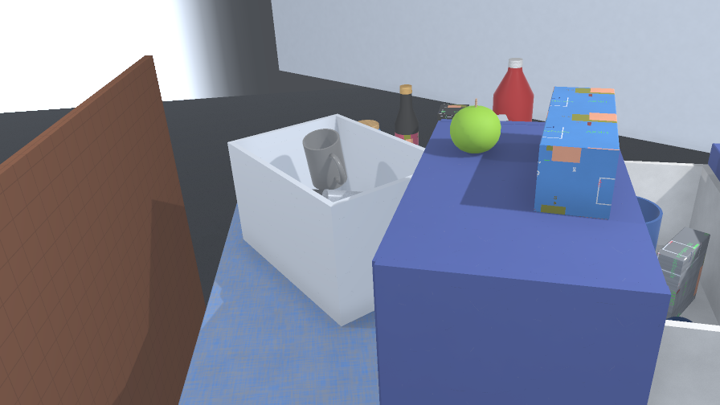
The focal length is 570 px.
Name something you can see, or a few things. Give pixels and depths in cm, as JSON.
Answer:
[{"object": "mug", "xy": [325, 159], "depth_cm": 106.7}, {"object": "box", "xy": [578, 153], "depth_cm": 51.2}]

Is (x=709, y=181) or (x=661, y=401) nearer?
(x=661, y=401)

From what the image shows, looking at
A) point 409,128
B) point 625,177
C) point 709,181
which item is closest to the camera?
point 625,177

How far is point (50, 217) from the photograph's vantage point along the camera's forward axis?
901 millimetres

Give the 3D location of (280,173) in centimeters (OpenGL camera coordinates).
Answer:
(-13.4, 4.8, -97.2)

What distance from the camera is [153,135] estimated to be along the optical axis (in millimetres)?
1444

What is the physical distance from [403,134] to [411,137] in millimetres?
22

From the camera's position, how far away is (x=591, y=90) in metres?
0.664

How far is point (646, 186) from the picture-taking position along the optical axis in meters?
0.755

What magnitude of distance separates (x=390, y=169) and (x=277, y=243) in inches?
10.44

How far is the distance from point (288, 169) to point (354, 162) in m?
0.142

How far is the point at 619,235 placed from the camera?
503mm

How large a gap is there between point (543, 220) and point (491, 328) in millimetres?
121

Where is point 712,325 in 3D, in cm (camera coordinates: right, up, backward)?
(27.8, -9.7, -45.2)

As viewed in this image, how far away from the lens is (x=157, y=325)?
136.7 cm

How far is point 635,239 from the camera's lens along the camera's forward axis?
1.623 feet

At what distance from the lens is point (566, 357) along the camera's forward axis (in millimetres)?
470

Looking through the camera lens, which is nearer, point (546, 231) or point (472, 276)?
point (472, 276)
